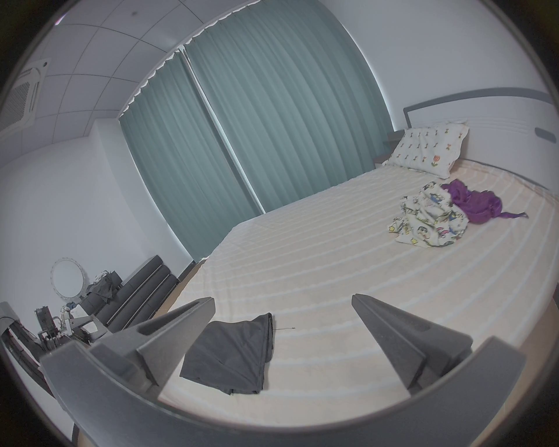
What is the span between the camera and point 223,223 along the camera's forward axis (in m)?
2.020

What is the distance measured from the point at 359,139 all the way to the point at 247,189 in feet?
4.564

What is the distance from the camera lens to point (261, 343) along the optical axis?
1.103 ft

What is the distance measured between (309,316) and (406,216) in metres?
0.489

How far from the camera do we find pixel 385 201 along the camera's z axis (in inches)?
27.13

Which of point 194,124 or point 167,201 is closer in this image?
point 194,124

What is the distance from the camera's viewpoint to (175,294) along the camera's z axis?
1.693m

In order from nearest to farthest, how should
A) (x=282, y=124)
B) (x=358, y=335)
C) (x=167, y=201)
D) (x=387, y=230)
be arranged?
1. (x=358, y=335)
2. (x=387, y=230)
3. (x=282, y=124)
4. (x=167, y=201)

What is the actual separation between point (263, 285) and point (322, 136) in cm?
152.7

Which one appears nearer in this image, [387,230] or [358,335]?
[358,335]

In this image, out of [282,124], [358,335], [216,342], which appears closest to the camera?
[358,335]

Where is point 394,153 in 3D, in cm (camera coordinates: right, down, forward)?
(100.8, -61.4, 104.0)

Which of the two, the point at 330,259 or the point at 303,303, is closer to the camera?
the point at 303,303

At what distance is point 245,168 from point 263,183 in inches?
10.66

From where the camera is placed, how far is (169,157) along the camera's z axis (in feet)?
5.439

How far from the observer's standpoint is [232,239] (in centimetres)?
124.7

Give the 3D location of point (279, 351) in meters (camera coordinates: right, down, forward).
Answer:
(0.000, 0.324, 0.313)

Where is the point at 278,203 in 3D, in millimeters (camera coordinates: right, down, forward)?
(-12, -244, 1789)

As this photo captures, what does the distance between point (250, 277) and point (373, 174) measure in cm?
123.0

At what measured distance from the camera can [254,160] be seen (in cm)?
160.0

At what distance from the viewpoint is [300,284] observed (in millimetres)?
499

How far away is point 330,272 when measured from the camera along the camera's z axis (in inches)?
19.02

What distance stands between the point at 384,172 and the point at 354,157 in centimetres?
53.4
